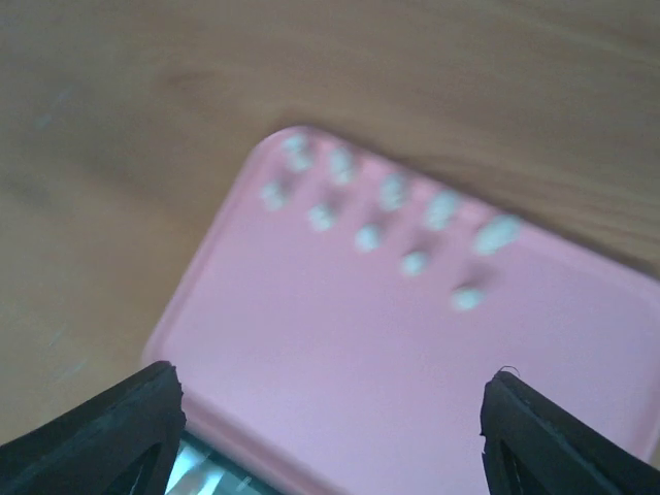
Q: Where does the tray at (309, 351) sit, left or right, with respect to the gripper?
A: Left
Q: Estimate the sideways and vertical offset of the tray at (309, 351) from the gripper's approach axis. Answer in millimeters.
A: 18 mm to the left and 115 mm down
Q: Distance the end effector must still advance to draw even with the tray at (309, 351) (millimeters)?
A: ~149 mm
